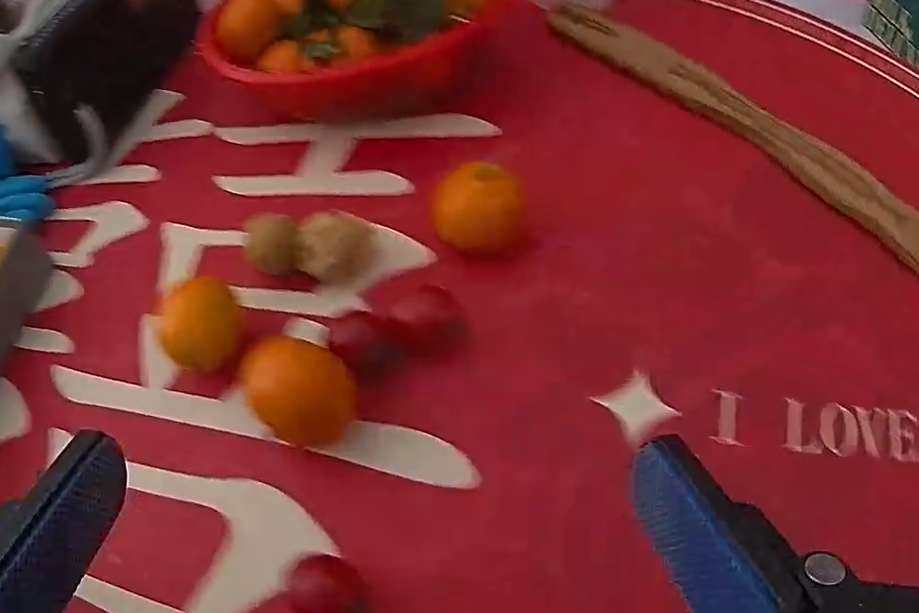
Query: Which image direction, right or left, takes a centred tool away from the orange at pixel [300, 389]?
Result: right
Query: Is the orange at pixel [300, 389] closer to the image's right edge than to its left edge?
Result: no
